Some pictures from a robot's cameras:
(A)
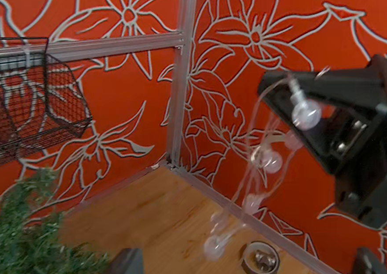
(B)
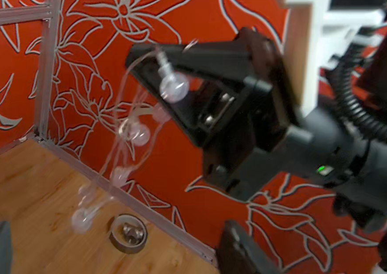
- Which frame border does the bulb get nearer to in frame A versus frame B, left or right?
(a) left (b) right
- (b)
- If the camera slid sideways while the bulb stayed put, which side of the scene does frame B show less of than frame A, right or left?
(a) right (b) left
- (b)
